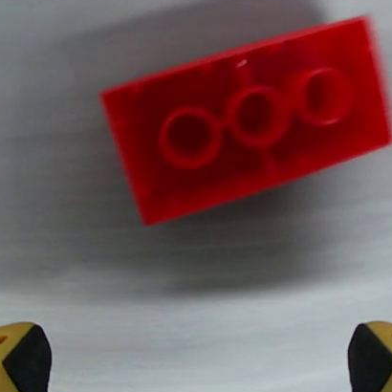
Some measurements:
> How far is the red brick at column 250, row 117 laterally from where the fingertips are?
right: 12 mm
> How far ahead of the fingertips, along the gripper's axis, is the red brick at column 250, row 117?
about 24 mm
> In the wrist camera image, does the gripper need to move up or down to point straight at the red brick at column 250, row 117?
up
